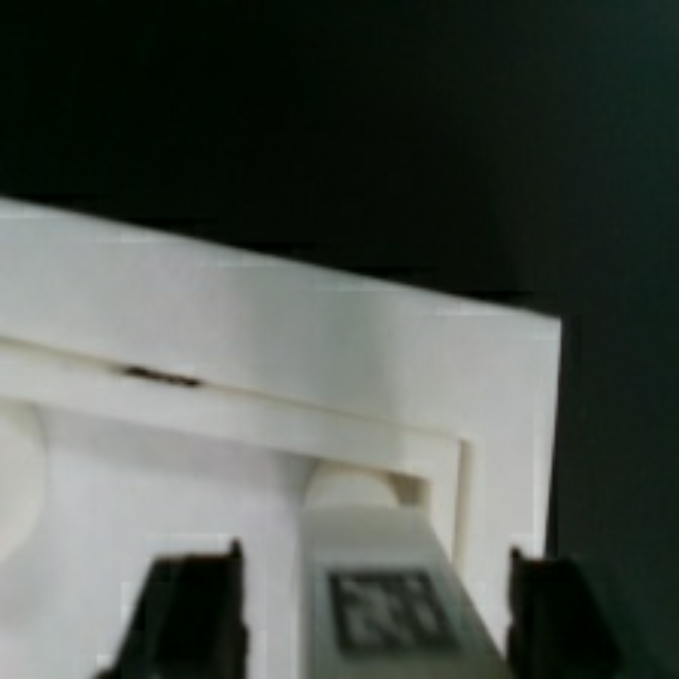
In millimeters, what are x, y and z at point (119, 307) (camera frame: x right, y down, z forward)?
(-57, -4, 123)

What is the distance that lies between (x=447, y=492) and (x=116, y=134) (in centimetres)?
11.5

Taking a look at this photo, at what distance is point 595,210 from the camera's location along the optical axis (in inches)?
5.79

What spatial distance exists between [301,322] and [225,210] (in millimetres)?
42

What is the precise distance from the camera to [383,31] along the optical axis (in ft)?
0.479

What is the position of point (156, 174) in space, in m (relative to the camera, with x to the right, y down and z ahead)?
(-0.058, -0.028, 0.148)

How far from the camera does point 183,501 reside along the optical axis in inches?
5.93

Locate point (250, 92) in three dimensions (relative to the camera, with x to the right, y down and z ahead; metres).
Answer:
(-0.029, -0.042, 0.147)

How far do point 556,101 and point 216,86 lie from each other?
10.3 centimetres

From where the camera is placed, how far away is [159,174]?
0.148 meters

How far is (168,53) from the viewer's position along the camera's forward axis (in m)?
0.147

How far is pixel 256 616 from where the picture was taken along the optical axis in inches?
5.99

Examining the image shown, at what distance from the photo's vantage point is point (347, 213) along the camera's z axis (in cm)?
14.8

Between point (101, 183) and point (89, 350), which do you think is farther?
point (101, 183)

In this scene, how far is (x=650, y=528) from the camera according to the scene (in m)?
0.151

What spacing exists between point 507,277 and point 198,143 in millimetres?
98

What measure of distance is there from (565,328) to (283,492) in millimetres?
92

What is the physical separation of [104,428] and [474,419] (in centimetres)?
11.1

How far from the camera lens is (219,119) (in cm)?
14.8

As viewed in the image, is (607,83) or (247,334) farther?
(607,83)
